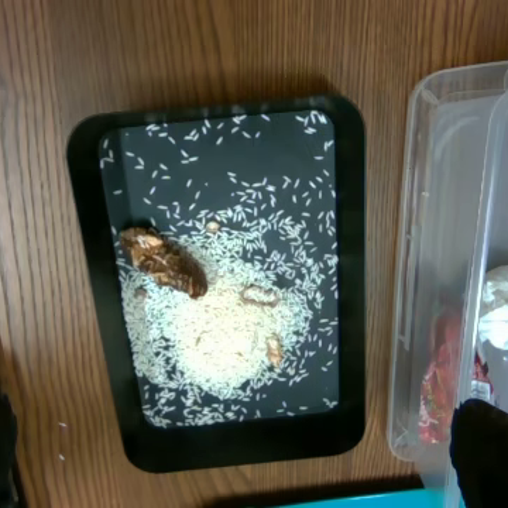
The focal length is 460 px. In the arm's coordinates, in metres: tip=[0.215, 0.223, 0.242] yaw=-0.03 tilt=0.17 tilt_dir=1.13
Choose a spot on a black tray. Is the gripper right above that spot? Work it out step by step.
Black tray: pixel (323, 431)
Spot straight below the gripper: (213, 201)
Offset right in the image ≈ 0.095 m
Offset up in the image ≈ -0.200 m
Image right, in the arm's axes = (cos(yaw), sin(yaw)) = (cos(-0.03), sin(-0.03)) = (1.000, -0.030)
Image up, in the arm's axes = (-sin(yaw), cos(yaw)) = (0.030, 1.000)
Move = offset right × image right + offset up × image up = 0.095 × (1.000, -0.030) + (-0.200) × (0.030, 1.000) = (0.089, -0.203) m
New position = tip + move = (0.215, 0.223) + (0.089, -0.203) = (0.304, 0.020) m
Length of the move = √(0.089² + (-0.203)²) = 0.222 m
Lined up (within 0.02 m)? 0.222 ≥ 0.02, so no
